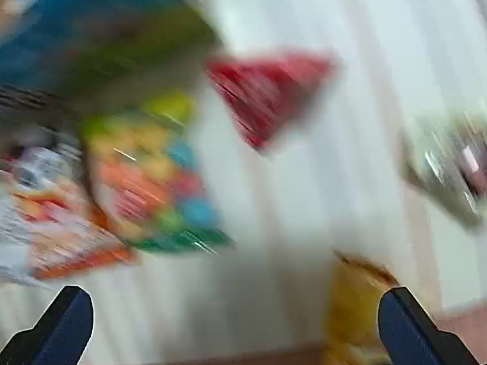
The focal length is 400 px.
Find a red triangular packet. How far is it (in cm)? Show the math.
Pixel: (269, 94)
Edges: (229, 109), (324, 55)
Size in pixels = √((324 − 229)² + (109 − 55)²) = 109 px
Real size ≈ 6.2 cm
Depth = focal length × real size ÷ size in pixels = 400 × 6.2 ÷ 109 = 22.8 cm
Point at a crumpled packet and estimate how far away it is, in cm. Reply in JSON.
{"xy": [461, 158], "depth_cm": 18.4}
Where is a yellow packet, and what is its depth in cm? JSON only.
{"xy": [356, 318], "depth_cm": 19.7}
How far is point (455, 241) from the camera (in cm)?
20.1
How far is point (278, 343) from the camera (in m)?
0.232
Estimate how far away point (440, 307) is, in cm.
20.5
